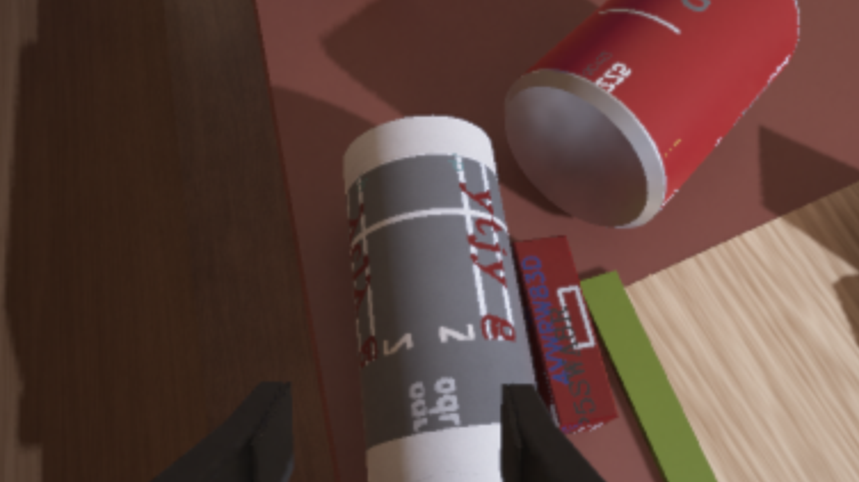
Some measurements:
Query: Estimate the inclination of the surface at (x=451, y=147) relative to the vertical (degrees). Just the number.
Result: 73
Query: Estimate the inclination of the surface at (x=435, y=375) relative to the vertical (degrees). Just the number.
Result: 75
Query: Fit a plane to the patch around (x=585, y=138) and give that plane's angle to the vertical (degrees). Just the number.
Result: 0
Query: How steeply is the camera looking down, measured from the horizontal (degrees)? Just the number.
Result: 65
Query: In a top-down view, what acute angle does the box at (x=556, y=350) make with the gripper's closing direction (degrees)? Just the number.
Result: 79
